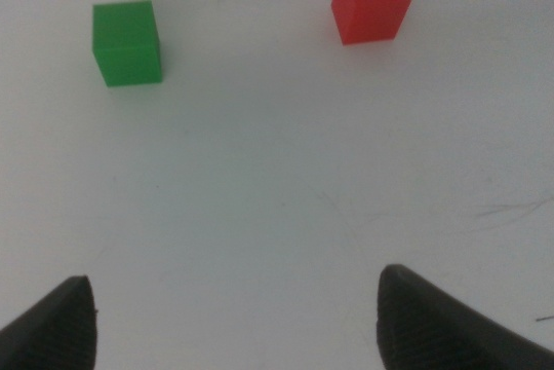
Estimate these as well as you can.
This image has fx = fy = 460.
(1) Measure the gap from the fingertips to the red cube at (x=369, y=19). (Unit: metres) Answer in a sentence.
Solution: The gap between the jaw tips and the red cube at (x=369, y=19) is about 0.364 metres.
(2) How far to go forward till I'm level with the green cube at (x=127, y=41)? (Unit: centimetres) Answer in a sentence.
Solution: Projected onto the approach axis, the distance from the fingertips to the green cube at (x=127, y=41) comes to 30.5 centimetres.
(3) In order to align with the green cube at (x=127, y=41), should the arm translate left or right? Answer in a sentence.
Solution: The green cube at (x=127, y=41) is positioned to the gripper's left.
